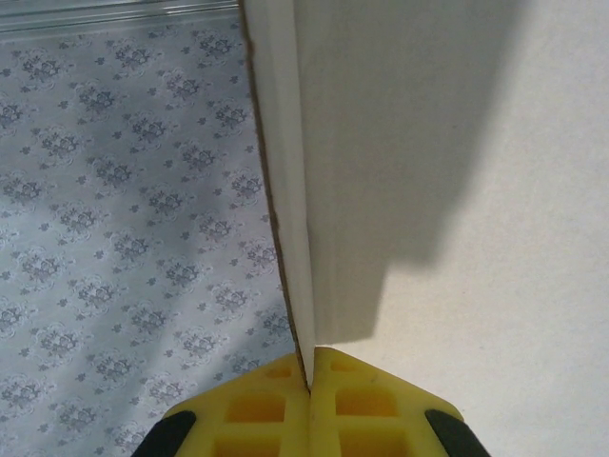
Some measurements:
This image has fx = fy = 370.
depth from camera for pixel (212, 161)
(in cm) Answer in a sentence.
The distance between the lens and pixel (212, 161) is 59.9 cm.

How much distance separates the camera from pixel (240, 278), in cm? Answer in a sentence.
In this image, the depth of pixel (240, 278) is roughly 60.4 cm.

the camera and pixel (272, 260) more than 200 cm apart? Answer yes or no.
no

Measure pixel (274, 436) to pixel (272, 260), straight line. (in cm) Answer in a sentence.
The straight-line distance between pixel (274, 436) and pixel (272, 260) is 55.8 cm.

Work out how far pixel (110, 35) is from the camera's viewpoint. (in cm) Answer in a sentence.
The range from the camera to pixel (110, 35) is 57.1 cm.

